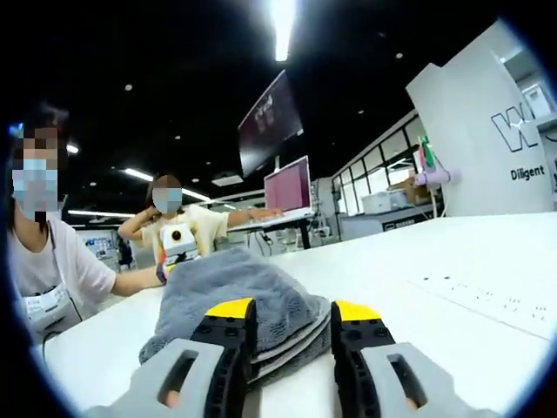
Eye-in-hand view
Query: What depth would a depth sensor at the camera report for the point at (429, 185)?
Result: 64.6 inches
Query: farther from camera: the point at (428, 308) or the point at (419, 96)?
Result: the point at (419, 96)
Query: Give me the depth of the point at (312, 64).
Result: 67.2 inches
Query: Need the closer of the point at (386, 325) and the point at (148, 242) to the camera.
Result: the point at (386, 325)
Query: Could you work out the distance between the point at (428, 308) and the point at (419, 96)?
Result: 117.1 inches
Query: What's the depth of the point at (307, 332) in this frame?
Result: 4.9 inches
